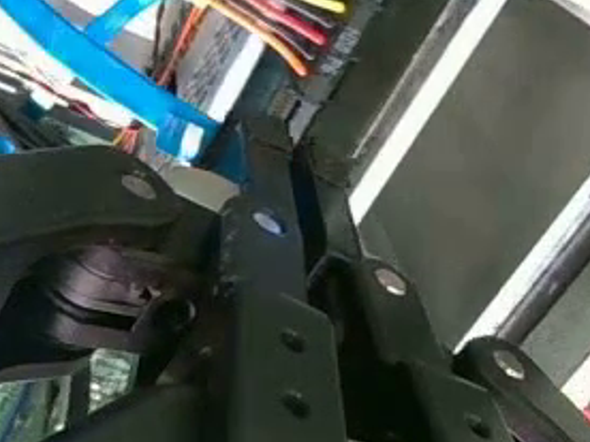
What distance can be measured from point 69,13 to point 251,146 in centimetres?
21.2

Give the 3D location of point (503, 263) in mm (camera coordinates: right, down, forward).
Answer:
(52, 11, 217)

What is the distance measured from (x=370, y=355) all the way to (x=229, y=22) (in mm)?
131

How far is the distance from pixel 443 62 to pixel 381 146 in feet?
0.08

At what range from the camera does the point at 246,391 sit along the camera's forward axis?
79mm

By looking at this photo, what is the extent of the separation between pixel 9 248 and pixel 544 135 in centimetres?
18.2

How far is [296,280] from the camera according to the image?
108 millimetres

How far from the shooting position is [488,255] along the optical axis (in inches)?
9.34

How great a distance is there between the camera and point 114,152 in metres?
0.11

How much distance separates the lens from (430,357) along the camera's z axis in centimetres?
11.3

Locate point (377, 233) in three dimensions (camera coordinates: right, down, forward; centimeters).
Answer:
(3.0, 0.5, 31.8)

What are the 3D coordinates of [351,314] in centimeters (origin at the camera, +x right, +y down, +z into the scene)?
(0.8, 1.3, 12.1)

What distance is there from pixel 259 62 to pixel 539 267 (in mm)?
80

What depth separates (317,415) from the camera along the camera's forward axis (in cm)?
8.2

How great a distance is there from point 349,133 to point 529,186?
64 mm

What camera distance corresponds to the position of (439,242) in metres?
0.27

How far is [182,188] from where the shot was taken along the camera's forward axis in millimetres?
124

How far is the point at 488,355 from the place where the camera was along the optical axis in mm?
122
